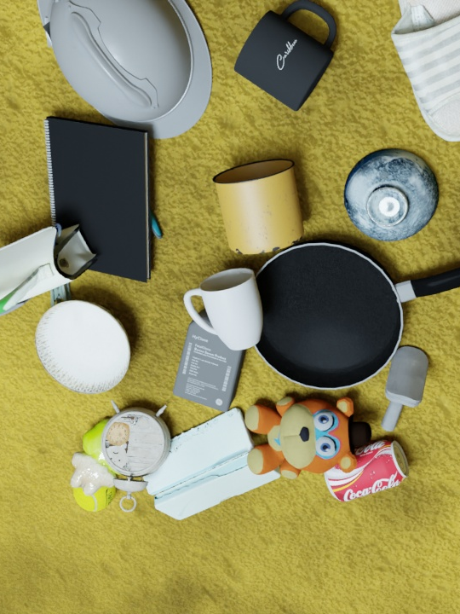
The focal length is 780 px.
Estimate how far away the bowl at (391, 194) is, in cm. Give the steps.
Edges: (343, 194), (439, 194)
Physical size ≈ 11.4 cm
Size in pixels = 439 − 343 = 96 px
Distance = focal length × physical size ÷ size in pixels = 780 × 11.4 ÷ 96 = 92.6 cm
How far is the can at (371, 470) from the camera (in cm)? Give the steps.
Edges: (325, 483), (406, 456)
Physical size ≈ 11.7 cm
Size in pixels = √((406 − 325)² + (483 − 456)²) = 85 px
Distance = focal length × physical size ÷ size in pixels = 780 × 11.7 ÷ 85 = 107.4 cm
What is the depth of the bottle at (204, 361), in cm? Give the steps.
Edges: (217, 336), (199, 404)
Physical size ≈ 9.7 cm
Size in pixels = √((217 − 199)² + (404 − 336)²) = 70 px
Distance = focal length × physical size ÷ size in pixels = 780 × 9.7 ÷ 70 = 108.1 cm
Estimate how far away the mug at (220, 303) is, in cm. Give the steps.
Edges: (233, 268), (233, 350)
Physical size ≈ 10.6 cm
Size in pixels = 350 − 268 = 82 px
Distance = focal length × physical size ÷ size in pixels = 780 × 10.6 ÷ 82 = 100.8 cm
